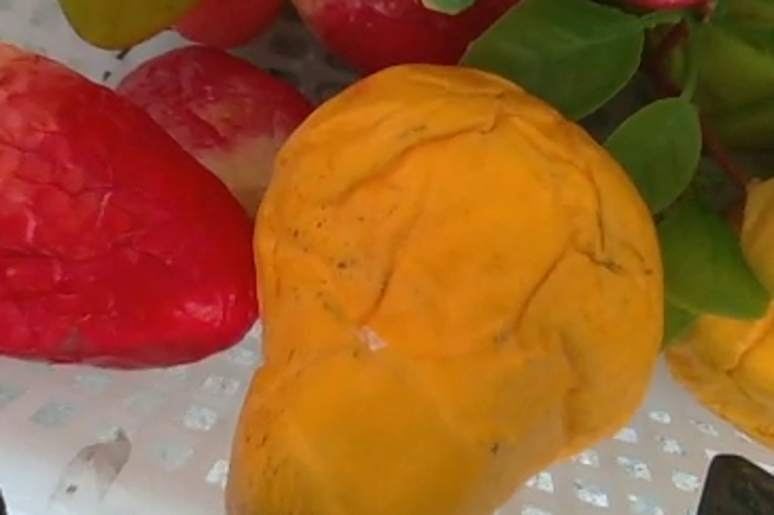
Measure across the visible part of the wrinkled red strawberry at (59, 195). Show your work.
Real size ≈ 4.9 cm
Edges: (34, 359), (78, 75)
Size in pixels = √((78 - 34)² + (359 - 75)²) = 287 px
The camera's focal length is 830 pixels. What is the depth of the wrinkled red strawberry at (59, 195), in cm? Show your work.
Depth = focal length × real size / size in pixels = 830 × 4.9 / 287 = 14.2 cm
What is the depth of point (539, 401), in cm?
10.6
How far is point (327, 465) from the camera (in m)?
0.10
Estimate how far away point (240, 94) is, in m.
0.18
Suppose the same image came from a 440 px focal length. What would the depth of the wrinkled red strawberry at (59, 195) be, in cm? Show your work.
Depth = focal length × real size / size in pixels = 440 × 4.9 / 287 = 7.5 cm
